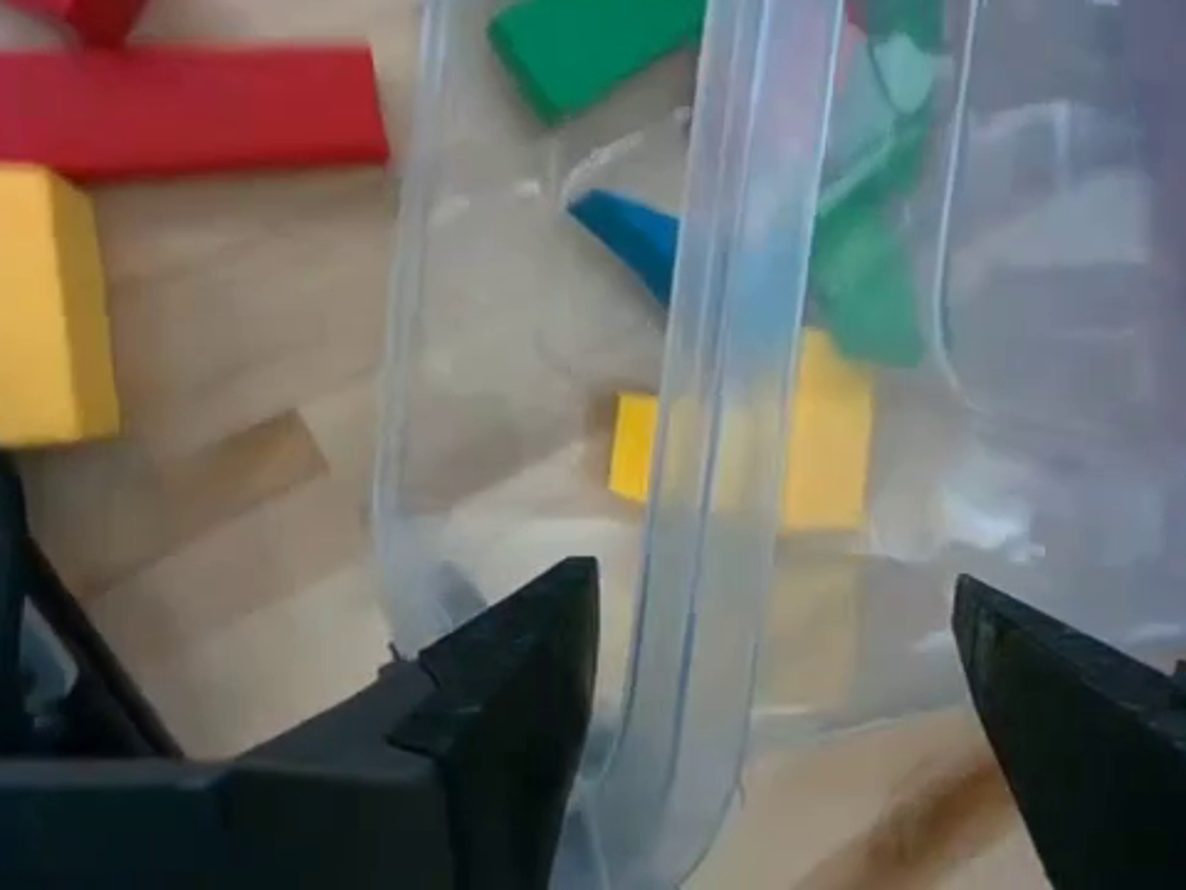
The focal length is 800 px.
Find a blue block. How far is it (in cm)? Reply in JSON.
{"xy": [631, 226], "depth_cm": 23.8}
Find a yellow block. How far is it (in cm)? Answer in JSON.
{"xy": [1, 258], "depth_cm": 17.4}
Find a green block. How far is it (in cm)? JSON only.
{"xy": [576, 45], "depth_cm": 23.4}
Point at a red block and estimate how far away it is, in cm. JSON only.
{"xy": [149, 112], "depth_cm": 19.7}
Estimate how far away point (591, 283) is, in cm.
24.7
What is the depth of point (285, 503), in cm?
22.4
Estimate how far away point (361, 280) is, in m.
0.225
